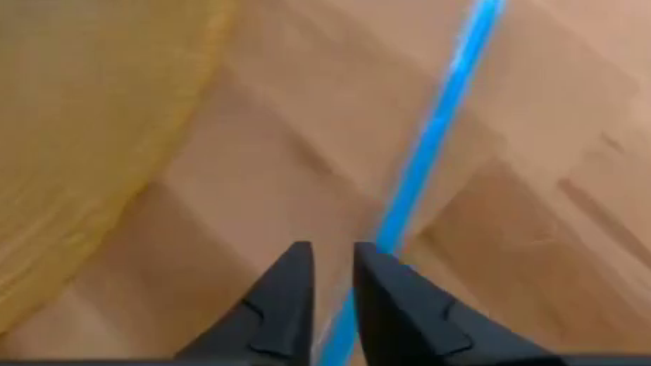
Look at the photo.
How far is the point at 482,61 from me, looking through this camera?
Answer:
That's 15.0 centimeters.
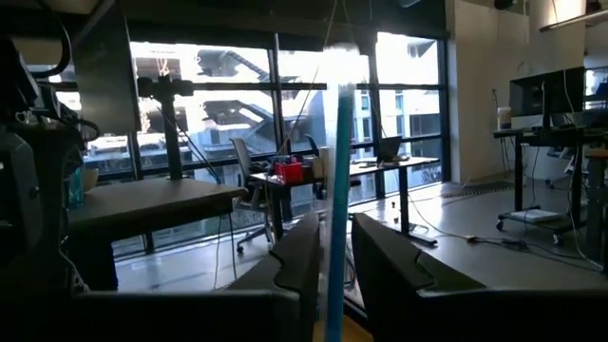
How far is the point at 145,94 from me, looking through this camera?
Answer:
That's 117.5 centimeters.
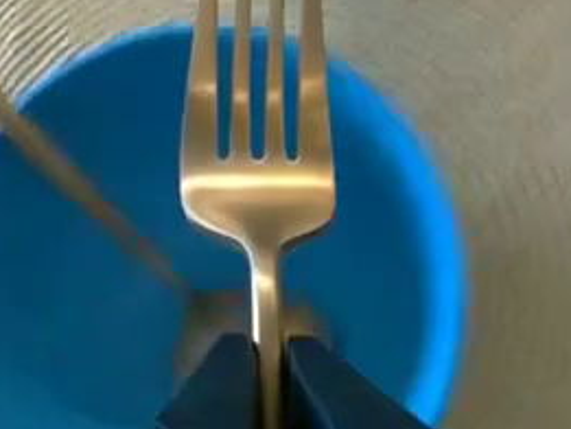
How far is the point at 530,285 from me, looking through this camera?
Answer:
That's 23.8 centimeters.
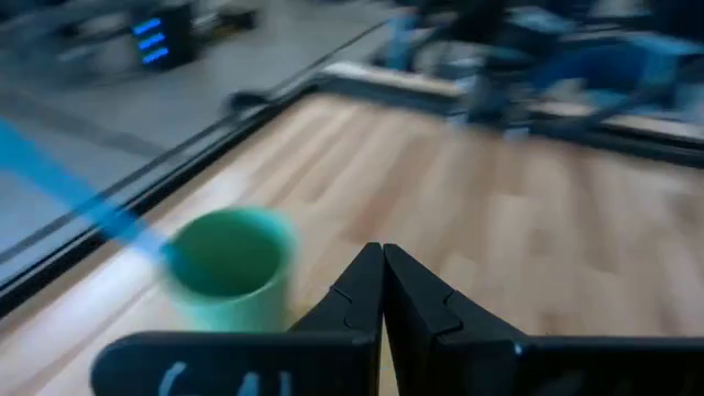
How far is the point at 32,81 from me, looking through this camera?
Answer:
That's 325.0 centimeters.
